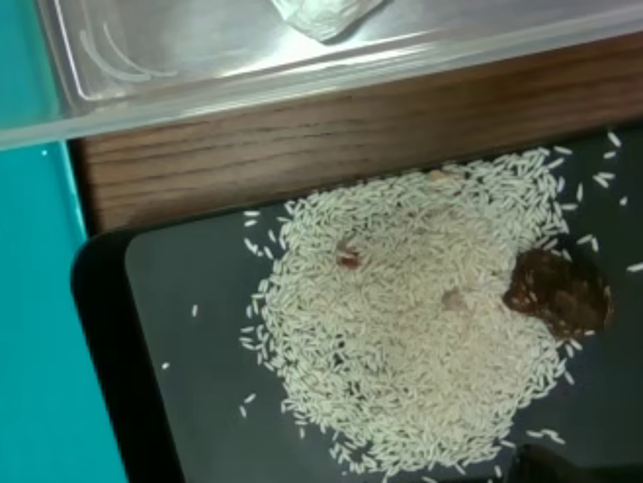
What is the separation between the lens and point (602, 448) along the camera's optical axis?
0.308 meters

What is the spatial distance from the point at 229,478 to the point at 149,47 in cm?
21.8

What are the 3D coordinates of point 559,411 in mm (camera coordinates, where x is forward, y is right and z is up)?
(305, 104, -76)

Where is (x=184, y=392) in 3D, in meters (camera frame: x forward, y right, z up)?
(0.316, -0.070, -0.077)

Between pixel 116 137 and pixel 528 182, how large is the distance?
18.4cm

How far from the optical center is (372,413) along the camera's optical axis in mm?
311

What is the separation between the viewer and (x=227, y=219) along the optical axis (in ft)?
0.968

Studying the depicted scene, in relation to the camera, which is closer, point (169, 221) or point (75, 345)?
point (169, 221)

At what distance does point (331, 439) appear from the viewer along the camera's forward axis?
1.036 feet

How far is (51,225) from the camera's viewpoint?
11.88 inches

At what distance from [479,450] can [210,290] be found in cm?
14.6

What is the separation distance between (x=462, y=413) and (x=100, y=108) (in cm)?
21.9

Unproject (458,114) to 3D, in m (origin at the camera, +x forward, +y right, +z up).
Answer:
(0.282, 0.056, 0.054)

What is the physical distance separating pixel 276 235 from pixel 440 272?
74 mm

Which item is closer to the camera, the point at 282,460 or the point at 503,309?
the point at 503,309

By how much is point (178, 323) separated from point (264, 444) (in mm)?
75

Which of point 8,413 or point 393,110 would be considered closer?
point 393,110

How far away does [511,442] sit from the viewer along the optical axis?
0.310 metres

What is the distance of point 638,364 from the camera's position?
0.976 ft

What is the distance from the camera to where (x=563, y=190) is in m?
0.283

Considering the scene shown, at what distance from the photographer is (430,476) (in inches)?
12.46
